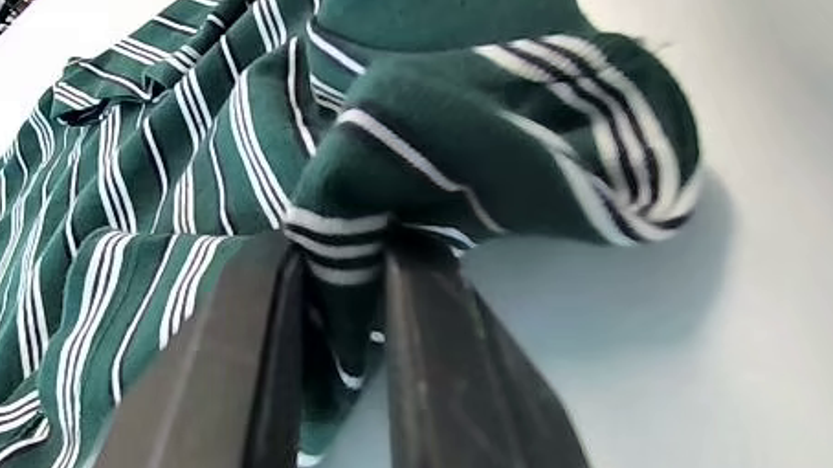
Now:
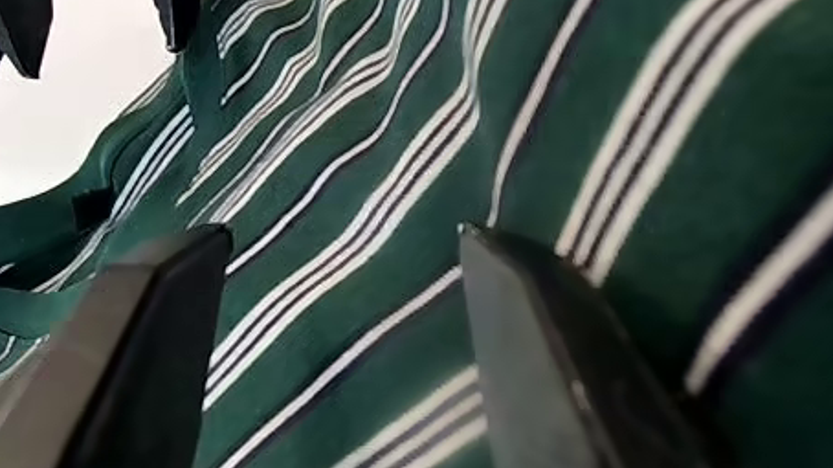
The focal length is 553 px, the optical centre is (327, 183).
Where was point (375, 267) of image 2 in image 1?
moved
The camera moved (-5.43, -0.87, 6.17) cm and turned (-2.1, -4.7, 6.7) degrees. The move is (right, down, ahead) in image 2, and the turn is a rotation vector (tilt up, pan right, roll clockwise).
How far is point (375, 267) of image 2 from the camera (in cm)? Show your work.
Match in image 1: it moved, so can't triangulate
Estimated depth: about 12.8 cm
